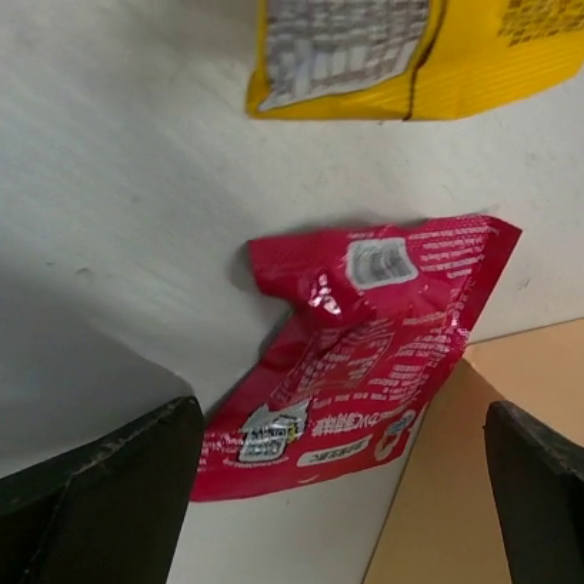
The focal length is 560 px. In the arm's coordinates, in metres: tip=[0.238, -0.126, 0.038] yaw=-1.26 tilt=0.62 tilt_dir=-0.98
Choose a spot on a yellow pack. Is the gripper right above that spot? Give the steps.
Yellow pack: at (334, 57)
Spot straight below the gripper: (320, 388)
Gap right in the picture ≈ -0.008 m (measured in the arm's xy plane; from this camera angle, the point appears right of the landing spot)
Gap up in the picture ≈ 0.091 m
Picture right, in the arm's axes = (cos(yaw), sin(yaw)) = (cos(-1.26), sin(-1.26)) = (0.306, -0.952)
Picture up, in the arm's axes = (-sin(yaw), cos(yaw)) = (0.952, 0.306)
Move = gap right · picture right + gap up · picture up = -0.008 · (0.306, -0.952) + 0.091 · (0.952, 0.306) = (0.084, 0.035) m
Goal = tip + move = (0.238, -0.126) + (0.084, 0.035) = (0.322, -0.091) m
Distance to move = √(0.084² + 0.035²) = 0.091 m
Lined up (within 0.02 m)? 0.091 ≥ 0.02, so no
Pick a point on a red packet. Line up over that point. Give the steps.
Red packet: at (389, 299)
Spot straight below the gripper: (320, 388)
Gap right in the picture ≈ 0.018 m
Gap up in the picture ≈ 0.027 m
Picture right, in the arm's axes = (cos(yaw), sin(yaw)) = (cos(-1.26), sin(-1.26)) = (0.306, -0.952)
Picture up, in the arm's axes = (-sin(yaw), cos(yaw)) = (0.952, 0.306)
Move = gap right · picture right + gap up · picture up = 0.018 · (0.306, -0.952) + 0.027 · (0.952, 0.306) = (0.031, -0.009) m
Goal = tip + move = (0.238, -0.126) + (0.031, -0.009) = (0.269, -0.135) m
Distance to move = √(0.031² + (-0.009)²) = 0.032 m
Lined up before the move (within 0.02 m)? 0.032 ≥ 0.02, so no
